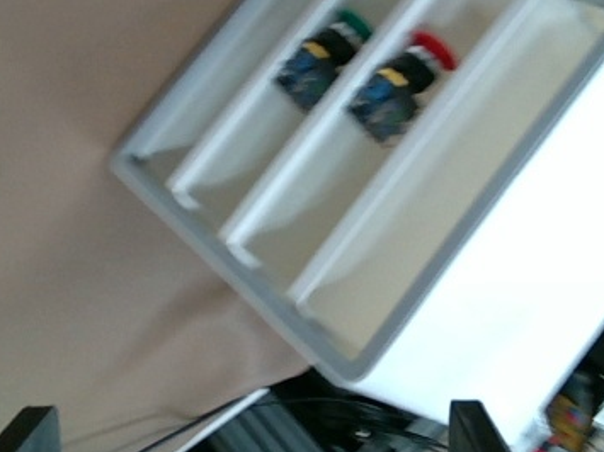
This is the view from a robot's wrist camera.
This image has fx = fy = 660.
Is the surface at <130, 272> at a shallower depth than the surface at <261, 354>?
Yes
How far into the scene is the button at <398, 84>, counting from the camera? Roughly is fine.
Approx. 43 cm
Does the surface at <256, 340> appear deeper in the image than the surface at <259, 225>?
Yes
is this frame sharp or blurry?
Blurry, looks like motion blur
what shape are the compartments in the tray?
Long, narrow rectangles
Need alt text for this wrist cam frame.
A tilted view of a divided tray with a grey rim, holding one green-topped and one red-topped part in separate slots.
